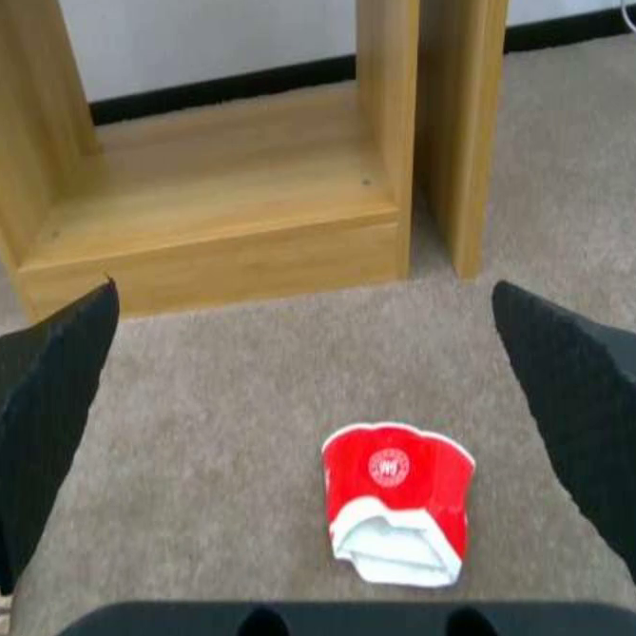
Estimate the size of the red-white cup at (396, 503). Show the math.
Physical size ≈ 12.4 cm
Edges: (327, 497), (465, 509)
Size in the image = √((465 - 327)² + (509 - 497)²) = 139 px
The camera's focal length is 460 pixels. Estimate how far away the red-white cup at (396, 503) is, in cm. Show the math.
Depth = focal length · physical size / size in the image = 460 · 12.4 / 139 = 41.0 cm
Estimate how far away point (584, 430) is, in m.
0.09
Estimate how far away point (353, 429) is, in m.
0.49
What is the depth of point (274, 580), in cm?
43.9
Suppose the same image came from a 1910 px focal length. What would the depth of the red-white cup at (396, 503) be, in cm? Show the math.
Depth = focal length · physical size / size in the image = 1910 · 12.4 / 139 = 170.4 cm
